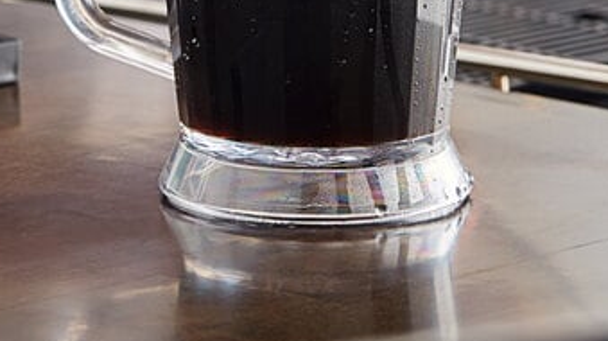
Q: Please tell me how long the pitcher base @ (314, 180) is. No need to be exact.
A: 10cm
